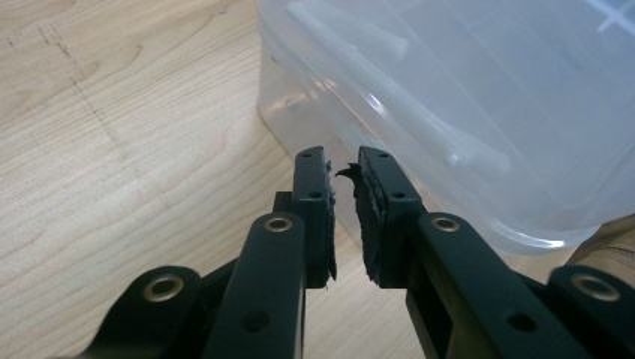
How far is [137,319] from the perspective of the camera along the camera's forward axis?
0.053m

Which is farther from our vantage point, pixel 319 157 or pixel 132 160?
pixel 132 160

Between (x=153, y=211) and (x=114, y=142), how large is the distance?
58mm

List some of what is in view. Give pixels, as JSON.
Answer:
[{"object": "box", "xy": [463, 90]}]

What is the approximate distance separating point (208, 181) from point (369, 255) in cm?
17.1

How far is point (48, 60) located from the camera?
0.769 feet

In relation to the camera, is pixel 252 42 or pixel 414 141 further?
pixel 252 42

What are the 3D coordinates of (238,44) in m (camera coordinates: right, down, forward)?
(-0.066, -0.114, 0.272)

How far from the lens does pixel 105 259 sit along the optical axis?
207 mm

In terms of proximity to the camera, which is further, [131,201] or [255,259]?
[131,201]

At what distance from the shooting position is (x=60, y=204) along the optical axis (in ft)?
0.689

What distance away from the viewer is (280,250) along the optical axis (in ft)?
0.224

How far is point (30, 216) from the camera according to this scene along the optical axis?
0.205 meters

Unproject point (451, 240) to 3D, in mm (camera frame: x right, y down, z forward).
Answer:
(29, 13, 71)

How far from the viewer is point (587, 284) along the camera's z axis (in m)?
0.061

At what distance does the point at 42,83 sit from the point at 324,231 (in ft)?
0.845

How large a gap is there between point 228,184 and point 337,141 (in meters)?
0.097

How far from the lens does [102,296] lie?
20.1 centimetres
